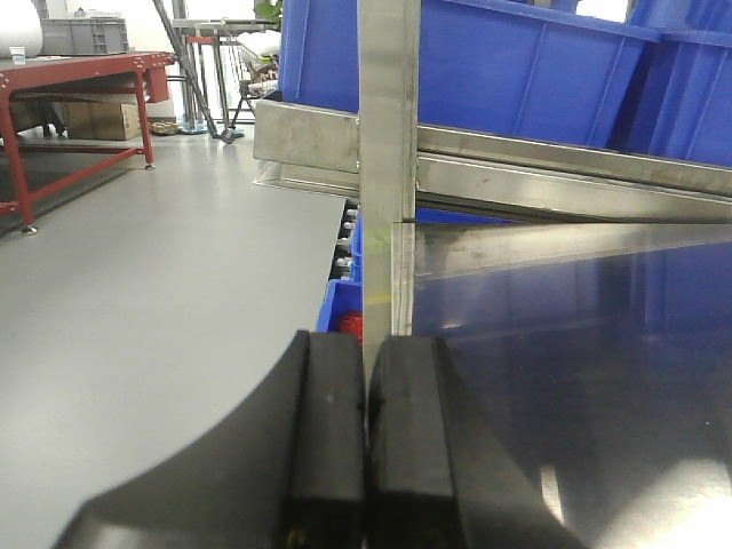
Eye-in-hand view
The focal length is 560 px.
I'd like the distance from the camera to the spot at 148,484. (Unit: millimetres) 67mm.
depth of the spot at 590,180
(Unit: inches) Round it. 25in.
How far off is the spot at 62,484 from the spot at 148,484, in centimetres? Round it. 129cm.
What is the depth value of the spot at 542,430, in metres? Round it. 0.31m.
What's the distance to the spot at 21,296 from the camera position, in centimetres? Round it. 193cm.
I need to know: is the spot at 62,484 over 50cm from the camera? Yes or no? Yes.
